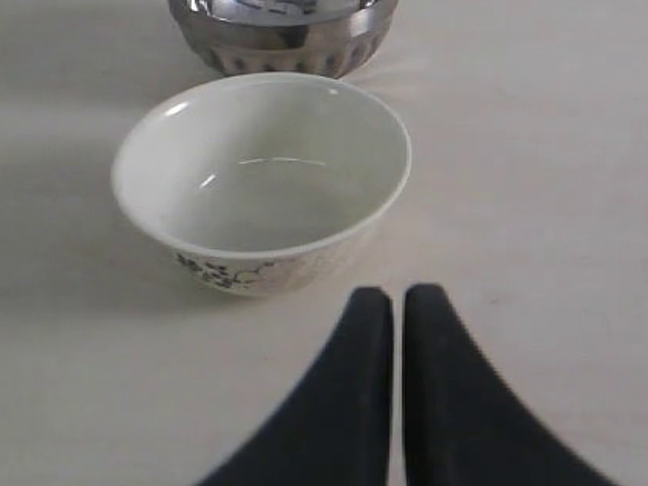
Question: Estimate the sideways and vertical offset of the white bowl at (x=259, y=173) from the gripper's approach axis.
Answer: left: 2.8 in; down: 3.3 in

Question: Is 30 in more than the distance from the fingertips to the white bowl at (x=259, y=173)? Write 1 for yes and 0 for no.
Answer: 1

